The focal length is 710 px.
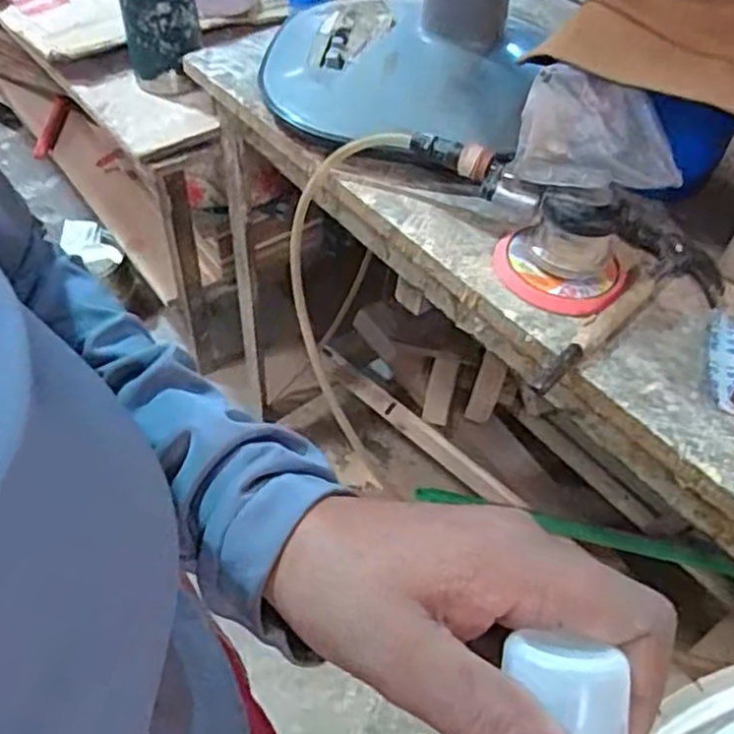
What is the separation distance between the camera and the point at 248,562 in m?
0.226

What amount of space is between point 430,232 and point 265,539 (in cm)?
47.7

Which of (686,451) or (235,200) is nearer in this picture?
(686,451)

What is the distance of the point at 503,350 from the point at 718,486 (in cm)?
20.2

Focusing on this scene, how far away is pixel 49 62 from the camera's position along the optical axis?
0.986m

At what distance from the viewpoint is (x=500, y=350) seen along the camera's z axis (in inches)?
24.81

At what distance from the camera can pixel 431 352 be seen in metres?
1.383

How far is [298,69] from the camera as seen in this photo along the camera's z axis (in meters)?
0.749

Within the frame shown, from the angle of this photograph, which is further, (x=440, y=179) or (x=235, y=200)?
(x=235, y=200)

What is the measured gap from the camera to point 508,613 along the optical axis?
0.203m

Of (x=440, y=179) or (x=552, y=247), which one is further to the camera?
(x=440, y=179)

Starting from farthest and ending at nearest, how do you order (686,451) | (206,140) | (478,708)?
(206,140) → (686,451) → (478,708)

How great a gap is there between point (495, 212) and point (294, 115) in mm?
228

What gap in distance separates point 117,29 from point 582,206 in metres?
0.768

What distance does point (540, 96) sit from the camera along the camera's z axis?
56.7 cm

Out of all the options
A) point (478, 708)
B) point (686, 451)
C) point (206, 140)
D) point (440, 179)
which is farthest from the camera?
point (206, 140)

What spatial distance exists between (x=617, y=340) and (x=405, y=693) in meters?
0.448

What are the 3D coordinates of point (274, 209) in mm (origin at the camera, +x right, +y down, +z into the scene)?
(-196, -336, 1483)

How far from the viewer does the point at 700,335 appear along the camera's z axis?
59.3 centimetres

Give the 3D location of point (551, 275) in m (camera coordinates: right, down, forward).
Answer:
(0.158, -0.079, 0.603)

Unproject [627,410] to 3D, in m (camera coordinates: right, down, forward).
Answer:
(0.196, 0.032, 0.535)

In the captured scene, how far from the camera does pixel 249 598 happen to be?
22.9cm

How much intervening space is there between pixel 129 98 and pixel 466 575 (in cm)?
91.7
